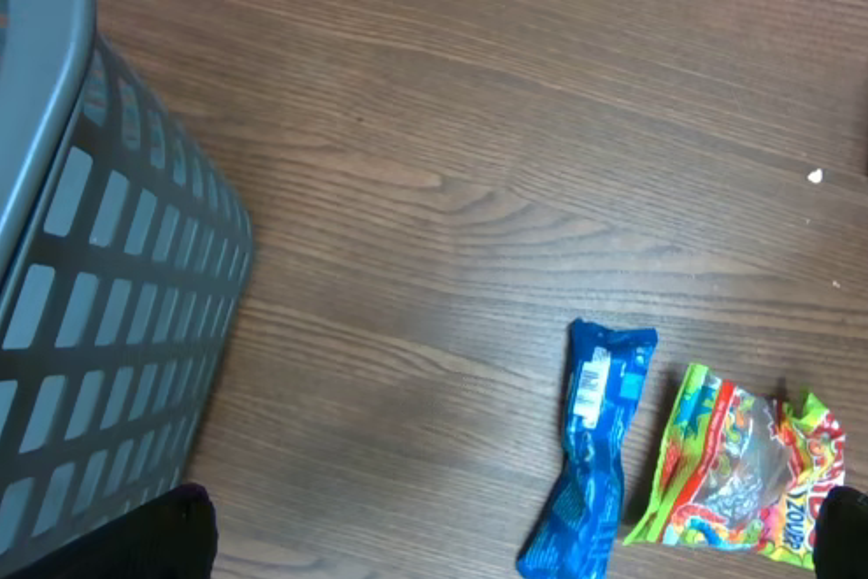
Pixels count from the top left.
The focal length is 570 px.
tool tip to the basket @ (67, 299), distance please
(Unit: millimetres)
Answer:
183 mm away.
